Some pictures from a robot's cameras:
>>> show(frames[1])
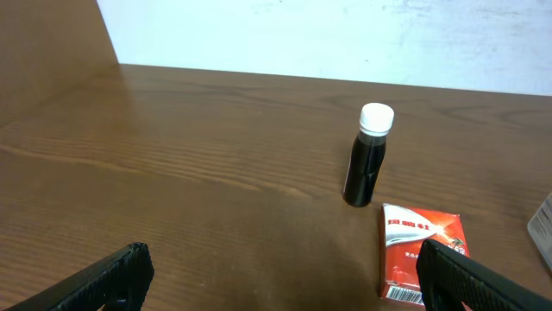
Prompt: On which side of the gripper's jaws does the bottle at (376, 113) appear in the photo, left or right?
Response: Right.

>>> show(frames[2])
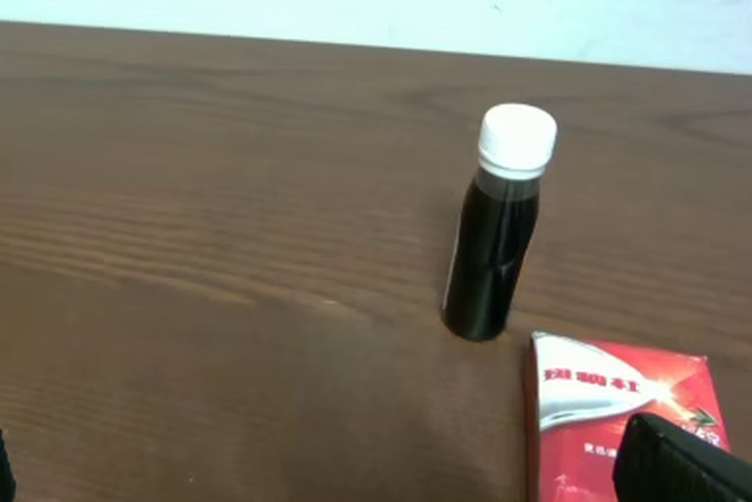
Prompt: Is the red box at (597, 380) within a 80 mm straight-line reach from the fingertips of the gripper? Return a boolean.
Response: False

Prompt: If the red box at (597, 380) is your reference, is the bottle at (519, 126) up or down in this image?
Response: Up.

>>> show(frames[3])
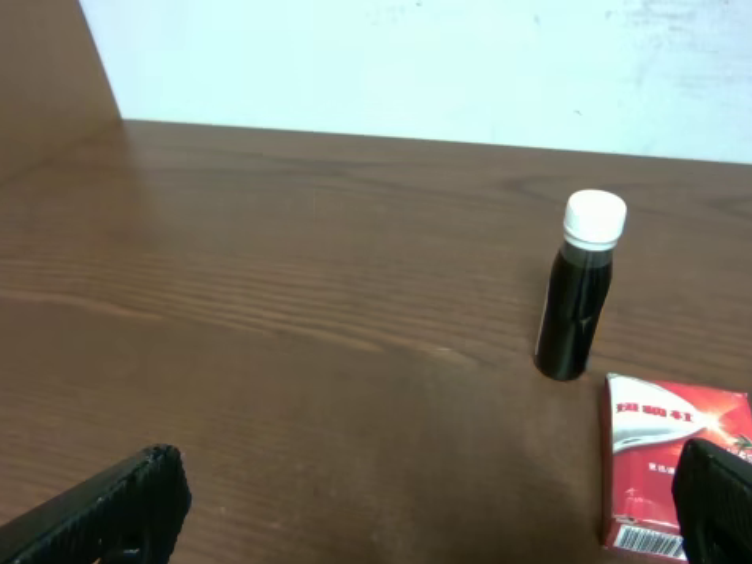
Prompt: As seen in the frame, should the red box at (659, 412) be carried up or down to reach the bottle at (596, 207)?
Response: Up.

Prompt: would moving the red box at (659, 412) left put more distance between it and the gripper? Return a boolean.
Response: False

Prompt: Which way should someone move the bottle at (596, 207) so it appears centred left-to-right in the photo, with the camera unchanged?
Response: Left.

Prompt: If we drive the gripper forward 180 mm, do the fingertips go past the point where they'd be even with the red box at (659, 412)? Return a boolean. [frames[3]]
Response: True

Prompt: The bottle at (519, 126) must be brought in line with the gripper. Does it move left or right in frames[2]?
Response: Left.

